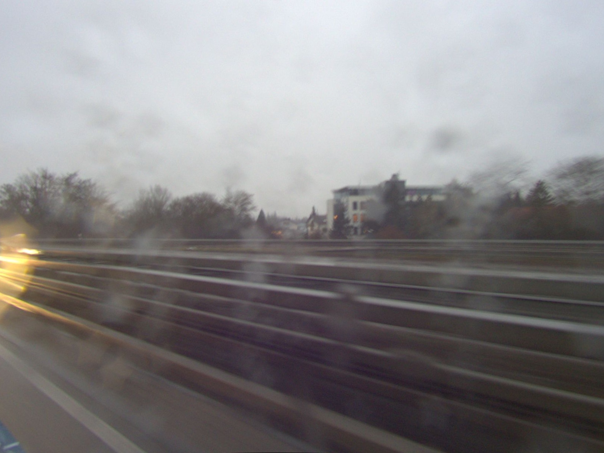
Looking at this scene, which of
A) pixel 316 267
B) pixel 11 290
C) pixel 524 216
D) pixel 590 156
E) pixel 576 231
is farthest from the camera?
pixel 590 156

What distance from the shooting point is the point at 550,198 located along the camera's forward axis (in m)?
36.2

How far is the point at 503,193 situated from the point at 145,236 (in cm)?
3388

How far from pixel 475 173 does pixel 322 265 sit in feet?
112

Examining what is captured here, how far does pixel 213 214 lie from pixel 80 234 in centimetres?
2059

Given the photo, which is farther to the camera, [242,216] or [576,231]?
[242,216]

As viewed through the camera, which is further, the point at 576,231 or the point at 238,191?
the point at 238,191

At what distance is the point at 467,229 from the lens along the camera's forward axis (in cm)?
3882

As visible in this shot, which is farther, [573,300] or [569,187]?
[569,187]

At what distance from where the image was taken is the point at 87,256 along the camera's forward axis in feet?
26.9

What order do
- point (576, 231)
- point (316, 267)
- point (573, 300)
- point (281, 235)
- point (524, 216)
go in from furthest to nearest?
point (281, 235)
point (524, 216)
point (576, 231)
point (316, 267)
point (573, 300)

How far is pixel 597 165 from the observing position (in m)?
35.6

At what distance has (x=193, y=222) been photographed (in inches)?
2794

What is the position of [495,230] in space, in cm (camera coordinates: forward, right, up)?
(3201, 1582, -28)

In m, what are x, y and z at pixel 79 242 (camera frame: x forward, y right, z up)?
(41.78, -25.60, -1.78)

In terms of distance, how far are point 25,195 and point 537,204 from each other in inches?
2755

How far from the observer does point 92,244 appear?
44696mm

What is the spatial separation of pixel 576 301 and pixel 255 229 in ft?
196

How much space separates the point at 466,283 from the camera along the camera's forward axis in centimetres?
344

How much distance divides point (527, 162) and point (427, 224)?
1810 inches

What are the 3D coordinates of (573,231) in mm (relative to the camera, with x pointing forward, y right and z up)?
(28720, 19659, -367)

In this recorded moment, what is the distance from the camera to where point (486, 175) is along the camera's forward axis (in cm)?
3608

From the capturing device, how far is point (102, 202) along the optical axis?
4605cm
